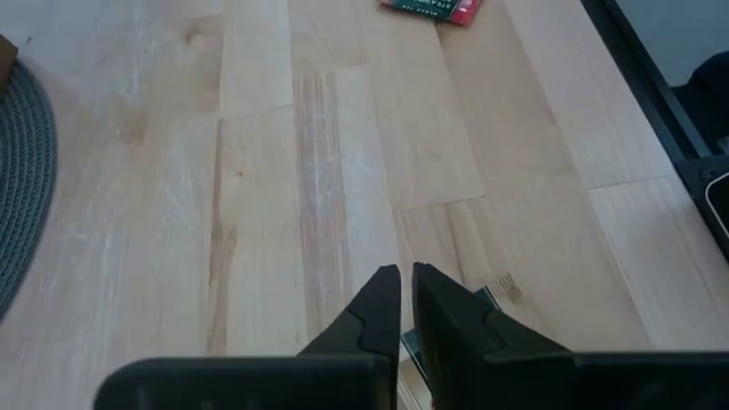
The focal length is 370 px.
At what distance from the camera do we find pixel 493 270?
6.53 inches

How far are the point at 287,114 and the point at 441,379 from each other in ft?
0.583

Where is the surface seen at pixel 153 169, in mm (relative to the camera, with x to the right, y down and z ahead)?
(-124, -23, 212)

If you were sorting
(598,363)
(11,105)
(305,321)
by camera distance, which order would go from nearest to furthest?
(598,363) → (305,321) → (11,105)

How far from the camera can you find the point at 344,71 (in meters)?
0.226

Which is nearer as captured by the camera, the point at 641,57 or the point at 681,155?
the point at 681,155

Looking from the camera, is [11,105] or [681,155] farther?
[11,105]

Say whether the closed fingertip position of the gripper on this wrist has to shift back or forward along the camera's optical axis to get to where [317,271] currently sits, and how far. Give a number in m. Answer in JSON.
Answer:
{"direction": "forward", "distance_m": 0.066}

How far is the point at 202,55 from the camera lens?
9.73 inches

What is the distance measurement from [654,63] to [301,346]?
0.781 ft

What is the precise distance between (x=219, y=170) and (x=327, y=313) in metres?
0.103

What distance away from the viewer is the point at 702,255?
0.158m

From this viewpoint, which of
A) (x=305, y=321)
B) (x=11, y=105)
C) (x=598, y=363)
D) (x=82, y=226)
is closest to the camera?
(x=598, y=363)

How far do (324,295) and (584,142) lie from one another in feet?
0.495

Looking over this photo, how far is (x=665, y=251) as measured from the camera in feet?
0.526

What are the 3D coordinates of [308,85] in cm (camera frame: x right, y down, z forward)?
(-3.6, -7.5, 22.4)

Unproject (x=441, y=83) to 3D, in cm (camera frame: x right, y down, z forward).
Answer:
(4.2, -7.2, 21.3)

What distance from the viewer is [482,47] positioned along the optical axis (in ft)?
0.723

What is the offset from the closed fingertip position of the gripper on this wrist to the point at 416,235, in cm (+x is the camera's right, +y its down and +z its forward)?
(1.3, -0.7, 6.8)

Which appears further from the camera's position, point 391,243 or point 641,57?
point 641,57

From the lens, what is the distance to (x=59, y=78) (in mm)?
255

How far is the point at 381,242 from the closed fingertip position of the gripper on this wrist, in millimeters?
69

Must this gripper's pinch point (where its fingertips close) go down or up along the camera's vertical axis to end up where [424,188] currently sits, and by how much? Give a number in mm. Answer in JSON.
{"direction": "up", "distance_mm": 29}

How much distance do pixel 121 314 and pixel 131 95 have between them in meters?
0.144

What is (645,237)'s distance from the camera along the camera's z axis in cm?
16.4

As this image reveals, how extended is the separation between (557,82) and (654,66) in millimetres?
53

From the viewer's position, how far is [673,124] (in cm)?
18.5
